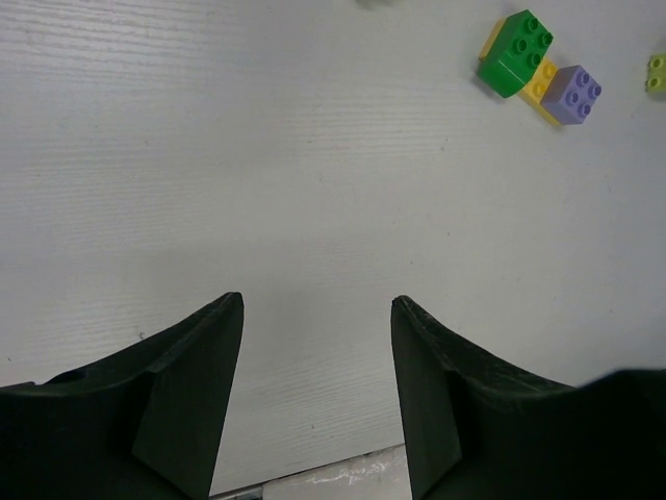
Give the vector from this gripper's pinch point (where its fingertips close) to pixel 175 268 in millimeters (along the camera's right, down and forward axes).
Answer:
(-95, -9, 116)

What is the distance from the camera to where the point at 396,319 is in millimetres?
134

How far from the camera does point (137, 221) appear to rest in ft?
0.825

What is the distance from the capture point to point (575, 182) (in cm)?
36.4

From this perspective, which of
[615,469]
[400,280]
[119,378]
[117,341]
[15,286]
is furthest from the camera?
[400,280]

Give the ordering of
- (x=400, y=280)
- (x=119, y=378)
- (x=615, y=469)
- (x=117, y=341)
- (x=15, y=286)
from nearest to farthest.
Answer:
(x=615, y=469) < (x=119, y=378) < (x=15, y=286) < (x=117, y=341) < (x=400, y=280)

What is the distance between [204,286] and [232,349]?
14.9 centimetres

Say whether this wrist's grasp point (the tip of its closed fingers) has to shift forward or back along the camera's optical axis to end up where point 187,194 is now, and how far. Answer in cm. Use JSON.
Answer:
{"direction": "forward", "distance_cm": 10.8}

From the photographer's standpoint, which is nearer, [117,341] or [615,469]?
[615,469]

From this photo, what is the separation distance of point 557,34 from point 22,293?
1.389 feet

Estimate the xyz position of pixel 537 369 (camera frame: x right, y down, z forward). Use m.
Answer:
(0.210, 0.114, 0.407)

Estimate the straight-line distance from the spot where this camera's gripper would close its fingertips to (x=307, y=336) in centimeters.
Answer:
16.8

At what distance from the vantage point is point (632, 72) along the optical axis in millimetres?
355

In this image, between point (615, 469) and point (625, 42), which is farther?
point (625, 42)

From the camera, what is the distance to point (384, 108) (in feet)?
0.942

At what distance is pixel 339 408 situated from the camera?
33.7 cm

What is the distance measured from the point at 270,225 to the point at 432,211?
12.9cm

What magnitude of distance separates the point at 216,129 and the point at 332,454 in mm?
275

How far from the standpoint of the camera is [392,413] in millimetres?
357

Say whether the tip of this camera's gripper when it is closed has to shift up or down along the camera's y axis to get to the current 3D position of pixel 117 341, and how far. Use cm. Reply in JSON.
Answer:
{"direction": "down", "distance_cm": 3.9}

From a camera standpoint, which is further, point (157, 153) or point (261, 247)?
point (261, 247)

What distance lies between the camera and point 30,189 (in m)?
0.229

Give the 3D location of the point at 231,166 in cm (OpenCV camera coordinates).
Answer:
(-6.3, -5.8, 26.2)

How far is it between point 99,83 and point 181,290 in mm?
131

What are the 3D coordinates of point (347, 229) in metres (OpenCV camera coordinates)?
(0.013, -0.020, 0.300)

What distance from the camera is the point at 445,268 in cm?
33.8

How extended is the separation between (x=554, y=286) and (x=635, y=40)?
225 mm
